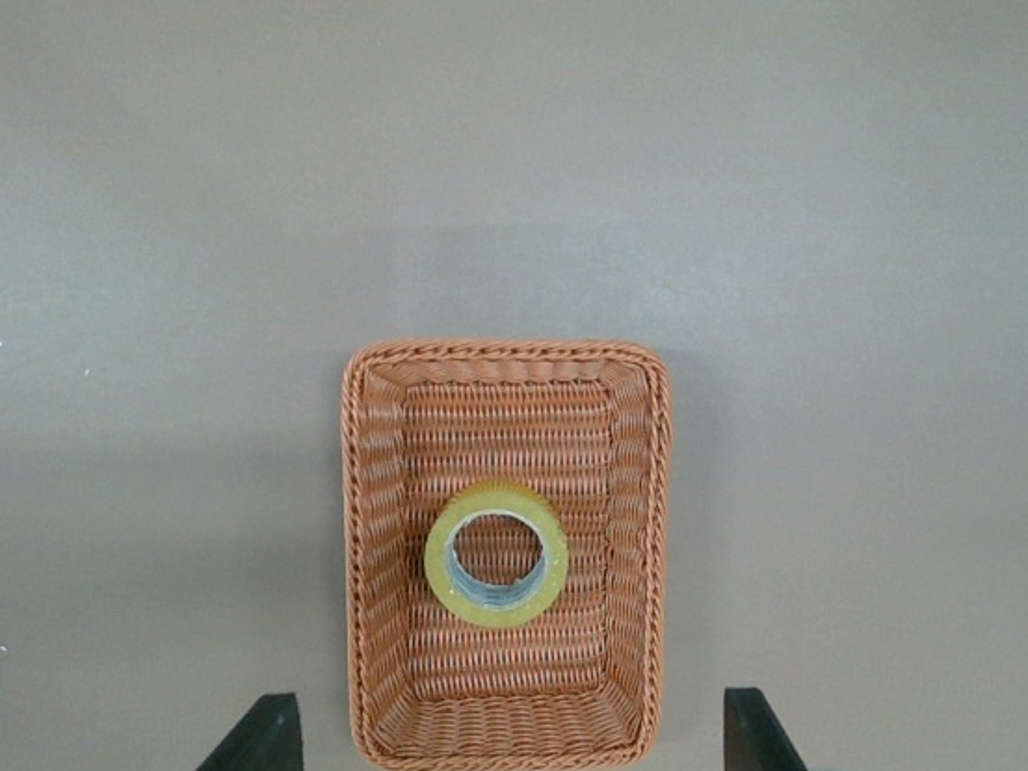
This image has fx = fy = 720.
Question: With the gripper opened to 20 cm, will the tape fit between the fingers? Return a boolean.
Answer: True

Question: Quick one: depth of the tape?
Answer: 57.9 cm.

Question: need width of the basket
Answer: 24.3 cm.

